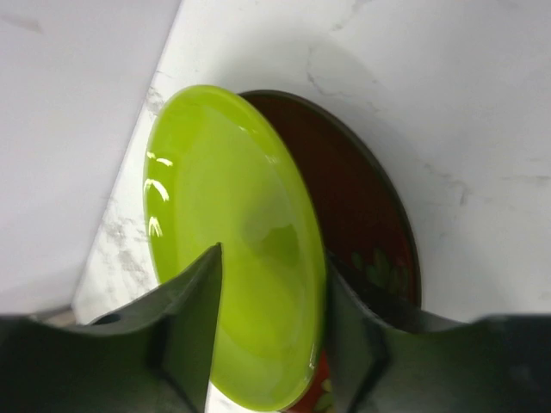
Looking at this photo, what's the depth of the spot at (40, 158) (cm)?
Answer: about 25.1 centimetres
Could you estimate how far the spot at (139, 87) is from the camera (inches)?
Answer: about 9.6 inches
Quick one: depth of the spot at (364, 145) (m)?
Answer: about 0.124 metres
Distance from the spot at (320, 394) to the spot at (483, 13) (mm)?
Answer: about 160 millimetres
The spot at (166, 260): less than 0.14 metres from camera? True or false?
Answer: false
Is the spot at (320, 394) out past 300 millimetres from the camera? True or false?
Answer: false
